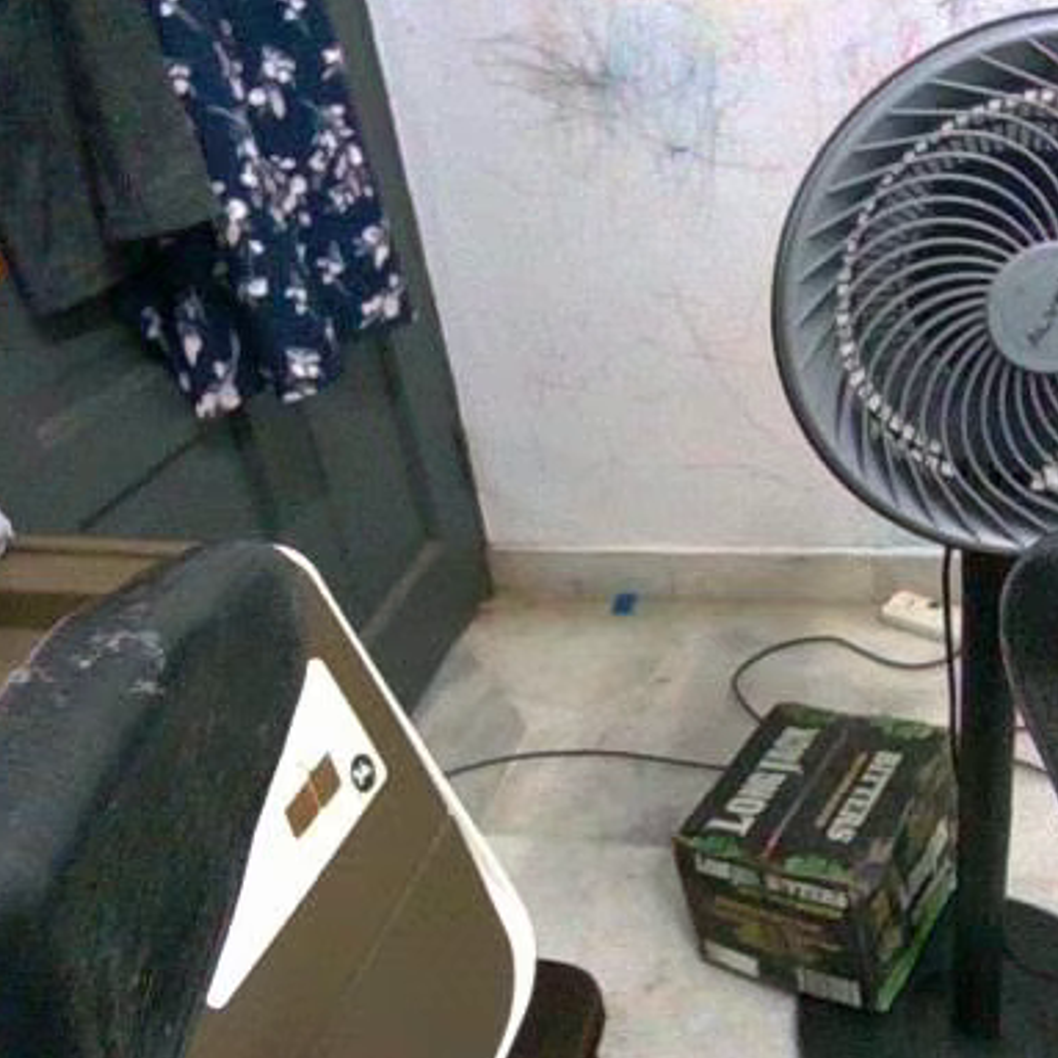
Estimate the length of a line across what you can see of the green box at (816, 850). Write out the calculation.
Real size ~ 24.3 cm
Endpoints: (779, 982), (855, 717)
Size in the image = sqrt((855 - 779)**2 + (982 - 717)**2) = 276 px
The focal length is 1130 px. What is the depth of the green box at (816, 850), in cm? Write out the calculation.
Distance from the camera = focal length * real size / size in the image = 1130 * 24.3 / 276 = 99.5 cm
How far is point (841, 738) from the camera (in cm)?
102.7
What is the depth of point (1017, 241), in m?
0.533
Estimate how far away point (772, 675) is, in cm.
132.1
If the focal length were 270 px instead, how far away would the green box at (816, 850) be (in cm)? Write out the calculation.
Distance from the camera = focal length * real size / size in the image = 270 * 24.3 / 276 = 23.8 cm
